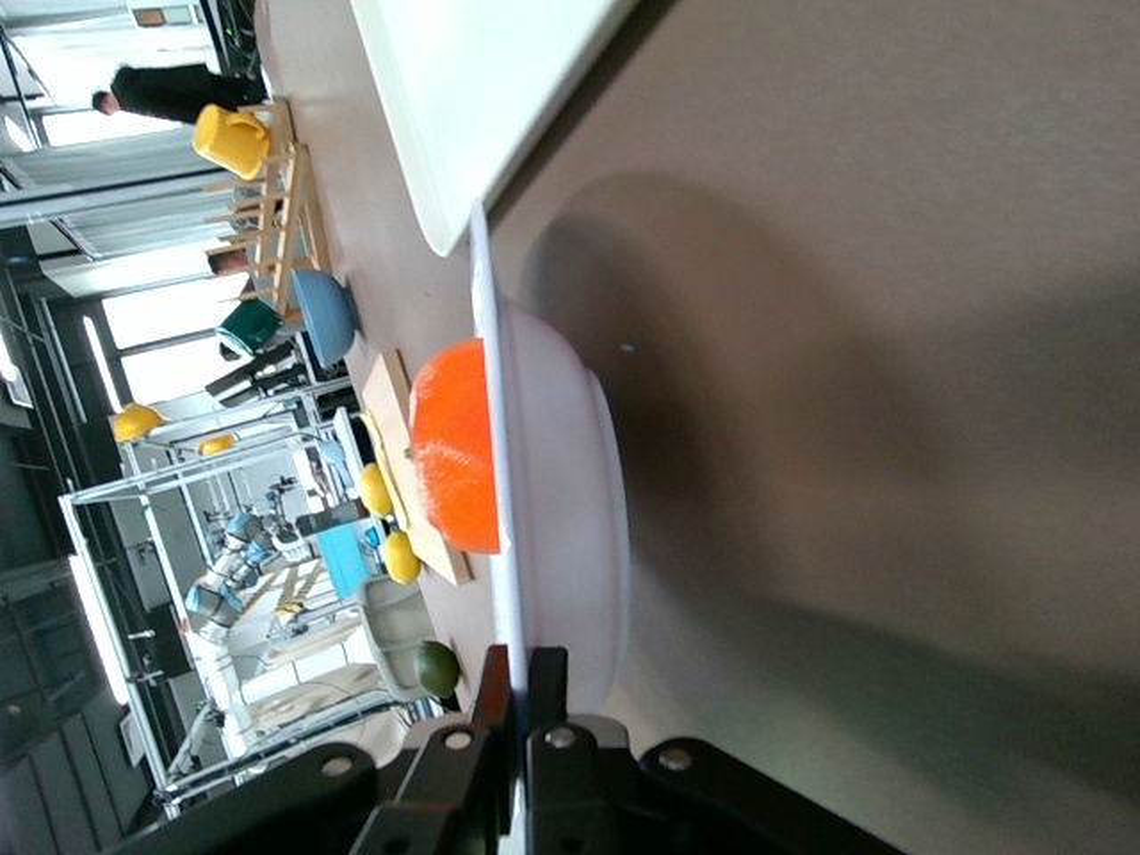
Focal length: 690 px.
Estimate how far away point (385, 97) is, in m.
0.36
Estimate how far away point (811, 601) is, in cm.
18.1
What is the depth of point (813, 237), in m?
0.14
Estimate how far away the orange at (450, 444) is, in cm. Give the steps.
True span: about 6.2 cm
Opposite edges: (443, 350), (459, 547)
Apparent span = sqrt((459 - 443)^2 + (547 - 350)^2) = 198 px
Depth = focal length * true span / apparent span = 690 * 6.2 / 198 = 21.6 cm
